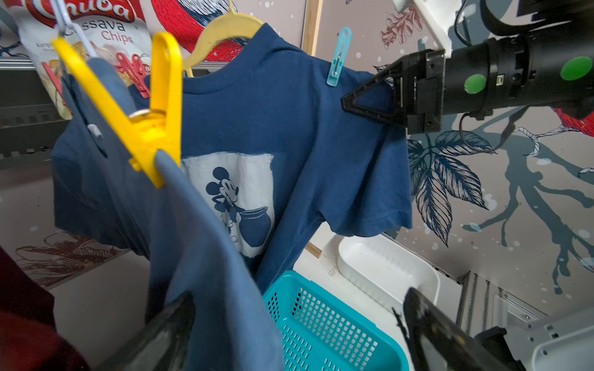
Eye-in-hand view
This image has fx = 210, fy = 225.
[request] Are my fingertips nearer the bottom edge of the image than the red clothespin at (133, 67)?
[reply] Yes
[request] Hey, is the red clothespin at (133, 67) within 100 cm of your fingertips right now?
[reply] Yes
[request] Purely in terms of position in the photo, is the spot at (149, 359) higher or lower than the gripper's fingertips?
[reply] Lower
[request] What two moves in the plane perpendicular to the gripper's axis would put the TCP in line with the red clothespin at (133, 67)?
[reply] Left 26.6 cm, up 9.0 cm
